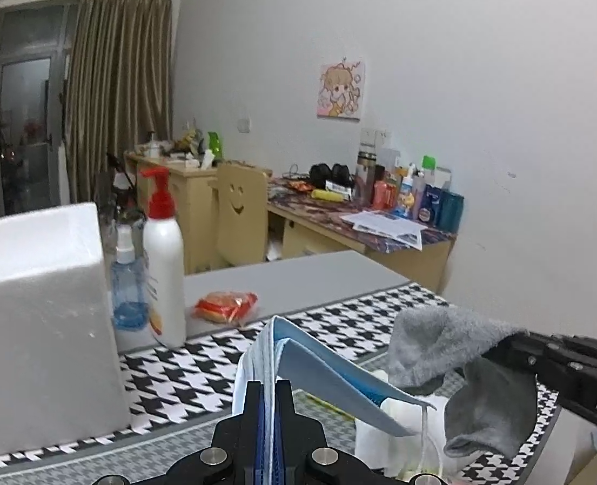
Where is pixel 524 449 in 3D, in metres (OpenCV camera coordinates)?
(0.258, 0.206, 0.249)

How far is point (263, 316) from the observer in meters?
0.44

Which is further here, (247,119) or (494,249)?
(247,119)

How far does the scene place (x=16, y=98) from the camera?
235.9cm

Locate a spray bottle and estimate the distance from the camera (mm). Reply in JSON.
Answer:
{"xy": [127, 284], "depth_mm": 352}

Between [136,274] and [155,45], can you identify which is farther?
[155,45]

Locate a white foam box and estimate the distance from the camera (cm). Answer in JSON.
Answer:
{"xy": [9, 328], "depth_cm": 14.7}

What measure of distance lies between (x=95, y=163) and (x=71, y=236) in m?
3.44

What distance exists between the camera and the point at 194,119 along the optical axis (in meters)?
2.96

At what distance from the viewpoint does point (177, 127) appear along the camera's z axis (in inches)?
130.94

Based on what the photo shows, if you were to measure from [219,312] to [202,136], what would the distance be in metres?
2.74

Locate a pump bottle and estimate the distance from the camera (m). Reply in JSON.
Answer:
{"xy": [165, 268], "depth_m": 0.315}

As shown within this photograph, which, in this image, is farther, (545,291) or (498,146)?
(498,146)

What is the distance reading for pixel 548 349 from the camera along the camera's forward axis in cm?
12.4

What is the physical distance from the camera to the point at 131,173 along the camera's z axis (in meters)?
2.91

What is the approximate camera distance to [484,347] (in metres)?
0.15

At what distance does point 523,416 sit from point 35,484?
13.65 inches

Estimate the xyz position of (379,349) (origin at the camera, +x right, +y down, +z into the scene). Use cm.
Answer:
(10.6, 13.3, 40.3)

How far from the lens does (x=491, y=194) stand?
106.9 centimetres

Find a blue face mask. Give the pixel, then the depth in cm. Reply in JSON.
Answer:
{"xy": [318, 371], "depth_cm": 12.5}

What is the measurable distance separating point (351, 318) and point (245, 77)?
223.6cm
